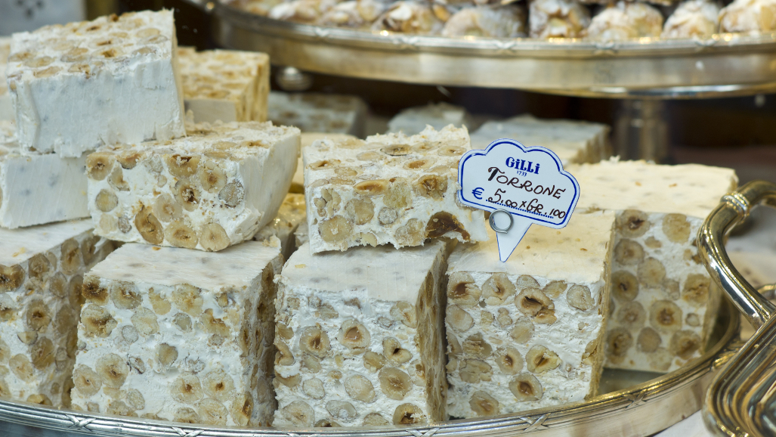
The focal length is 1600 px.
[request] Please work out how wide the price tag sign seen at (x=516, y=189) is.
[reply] Around 5 centimetres
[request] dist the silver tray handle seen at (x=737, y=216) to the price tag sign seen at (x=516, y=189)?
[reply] Around 12 centimetres
